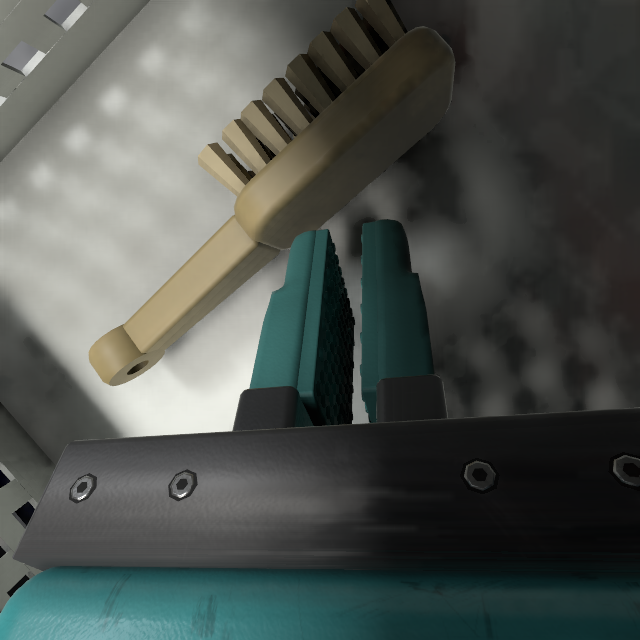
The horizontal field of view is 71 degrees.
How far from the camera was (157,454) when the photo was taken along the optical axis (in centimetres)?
7.3

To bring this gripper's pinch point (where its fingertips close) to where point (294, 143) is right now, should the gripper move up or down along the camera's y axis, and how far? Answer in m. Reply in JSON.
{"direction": "up", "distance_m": 0.032}

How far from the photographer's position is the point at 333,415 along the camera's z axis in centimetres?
9.6

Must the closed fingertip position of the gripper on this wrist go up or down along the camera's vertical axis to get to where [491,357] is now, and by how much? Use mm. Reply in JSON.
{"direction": "down", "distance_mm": 25}

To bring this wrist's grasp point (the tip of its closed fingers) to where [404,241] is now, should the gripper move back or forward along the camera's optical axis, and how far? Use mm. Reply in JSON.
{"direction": "back", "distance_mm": 22}

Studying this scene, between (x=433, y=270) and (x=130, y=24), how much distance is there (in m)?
0.13

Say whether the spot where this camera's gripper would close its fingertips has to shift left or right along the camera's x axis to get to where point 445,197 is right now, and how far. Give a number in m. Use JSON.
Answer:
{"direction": "right", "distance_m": 0.030}

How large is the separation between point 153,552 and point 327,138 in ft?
0.31

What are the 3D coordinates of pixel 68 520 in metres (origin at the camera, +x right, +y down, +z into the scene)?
(-0.039, 0.031, 0.069)

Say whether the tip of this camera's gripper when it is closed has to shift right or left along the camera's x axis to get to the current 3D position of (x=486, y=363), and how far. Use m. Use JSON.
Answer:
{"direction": "right", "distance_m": 0.047}

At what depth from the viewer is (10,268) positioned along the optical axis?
0.563 feet

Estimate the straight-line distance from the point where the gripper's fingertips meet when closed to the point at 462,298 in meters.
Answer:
0.04

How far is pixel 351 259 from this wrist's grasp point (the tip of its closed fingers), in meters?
0.03

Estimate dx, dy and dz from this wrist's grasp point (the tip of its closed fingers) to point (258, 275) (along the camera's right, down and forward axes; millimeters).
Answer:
(-33, -4, 30)

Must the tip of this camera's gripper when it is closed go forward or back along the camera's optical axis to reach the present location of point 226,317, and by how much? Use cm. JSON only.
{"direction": "forward", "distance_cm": 3.4}

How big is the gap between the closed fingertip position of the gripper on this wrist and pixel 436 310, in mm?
39

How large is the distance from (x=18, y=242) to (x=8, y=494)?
93 millimetres

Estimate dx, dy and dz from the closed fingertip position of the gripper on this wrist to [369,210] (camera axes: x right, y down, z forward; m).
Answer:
(0.006, -0.025, 0.021)

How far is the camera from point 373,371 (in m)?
0.08

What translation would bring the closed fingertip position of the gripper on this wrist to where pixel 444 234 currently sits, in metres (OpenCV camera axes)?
(0.031, -0.016, 0.019)
